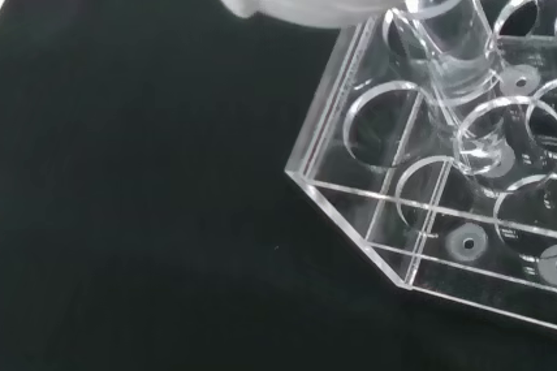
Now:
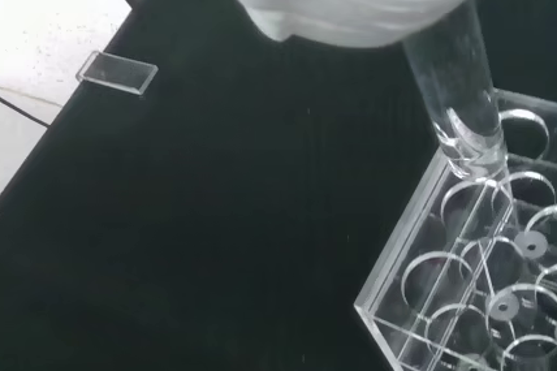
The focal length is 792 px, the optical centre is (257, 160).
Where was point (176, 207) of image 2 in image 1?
[115, 118]
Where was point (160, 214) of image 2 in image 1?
[98, 129]
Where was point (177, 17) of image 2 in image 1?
out of view
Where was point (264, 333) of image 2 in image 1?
[225, 241]
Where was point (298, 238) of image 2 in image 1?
[253, 128]
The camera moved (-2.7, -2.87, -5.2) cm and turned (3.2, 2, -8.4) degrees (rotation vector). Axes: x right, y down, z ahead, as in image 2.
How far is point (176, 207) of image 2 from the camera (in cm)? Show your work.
Match in image 1: (115, 118)
Lens distortion: small
Corrected for the turn = (115, 118) rotated by (-3.2, -2, 8.4) degrees = (91, 140)
Shift in x = 91 − 176 = -85 px
Pixels from centre = 91 − 257 = -166 px
Depth = (focal length × move right − pixels from centre × move ahead) / shift = (792 × (-2.7) − (-166) × (-5.2)) / (-85) = (-2138.4 − 863.2) / (-85) = -3001.6 / (-85) = 35.3 cm
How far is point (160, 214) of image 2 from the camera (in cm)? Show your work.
Match in image 1: (98, 129)
Lens distortion: small
Corrected for the turn = (98, 129) rotated by (-3.2, -2, 8.4) degrees = (72, 148)
Shift in x = 72 − 160 = -88 px
Pixels from centre = 72 − 257 = -185 px
Depth = (focal length × move right − pixels from centre × move ahead) / shift = (792 × (-2.7) − (-185) × (-5.2)) / (-88) = (-2138.4 − 962) / (-88) = -3100.4 / (-88) = 35.2 cm
